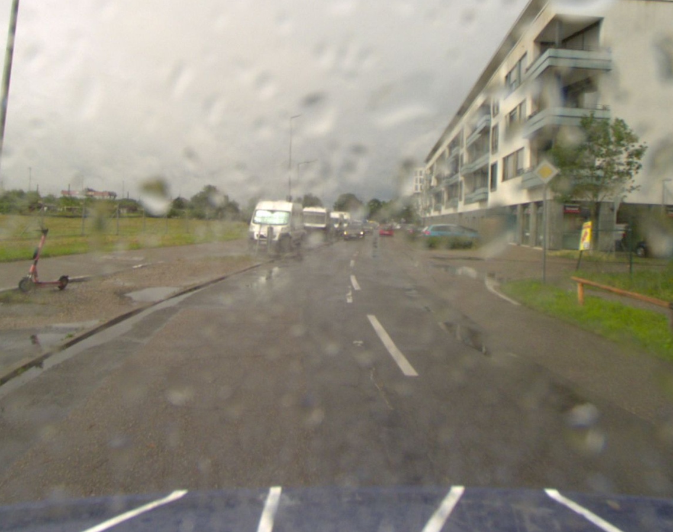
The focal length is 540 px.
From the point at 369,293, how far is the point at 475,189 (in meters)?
55.4

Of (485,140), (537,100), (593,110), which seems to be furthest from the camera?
(485,140)

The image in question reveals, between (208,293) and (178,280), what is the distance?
1.87 metres

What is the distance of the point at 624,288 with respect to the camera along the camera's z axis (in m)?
14.2

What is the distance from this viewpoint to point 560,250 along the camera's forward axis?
114 feet

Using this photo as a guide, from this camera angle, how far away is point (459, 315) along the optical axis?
31.8 ft

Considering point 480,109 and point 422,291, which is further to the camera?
point 480,109

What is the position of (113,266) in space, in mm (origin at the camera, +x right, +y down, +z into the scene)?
(-6436, 2, 14805)

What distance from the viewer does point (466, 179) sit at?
231 ft

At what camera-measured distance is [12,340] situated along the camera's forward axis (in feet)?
22.1

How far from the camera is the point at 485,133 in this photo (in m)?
58.0

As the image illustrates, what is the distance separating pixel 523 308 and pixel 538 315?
2.72 feet

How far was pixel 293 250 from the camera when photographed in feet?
87.4

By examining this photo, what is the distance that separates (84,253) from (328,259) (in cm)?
974

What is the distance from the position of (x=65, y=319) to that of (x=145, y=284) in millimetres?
4511

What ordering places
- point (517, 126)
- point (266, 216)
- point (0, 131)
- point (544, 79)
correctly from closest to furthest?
point (0, 131), point (266, 216), point (544, 79), point (517, 126)

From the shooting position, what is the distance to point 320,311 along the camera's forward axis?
9.53 m

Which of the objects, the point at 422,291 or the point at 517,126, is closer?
the point at 422,291

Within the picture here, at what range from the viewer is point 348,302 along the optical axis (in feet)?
34.8

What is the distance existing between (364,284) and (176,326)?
6290 mm

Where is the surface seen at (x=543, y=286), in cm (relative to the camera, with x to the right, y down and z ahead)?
(523, 48, 1482)

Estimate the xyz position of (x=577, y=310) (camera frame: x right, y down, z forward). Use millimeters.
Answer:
(4153, 738, 10163)
